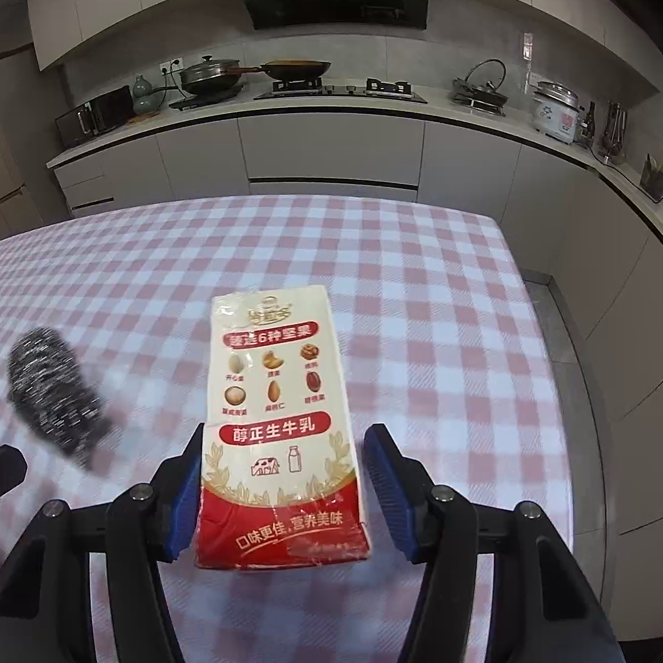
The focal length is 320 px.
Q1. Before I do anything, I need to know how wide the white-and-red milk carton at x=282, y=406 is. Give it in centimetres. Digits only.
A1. 4.6

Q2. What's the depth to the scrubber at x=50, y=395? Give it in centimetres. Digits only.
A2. 11.3

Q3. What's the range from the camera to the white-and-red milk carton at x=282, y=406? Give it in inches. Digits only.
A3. 3.9

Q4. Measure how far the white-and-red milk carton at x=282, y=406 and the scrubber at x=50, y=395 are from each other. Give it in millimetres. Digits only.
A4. 108

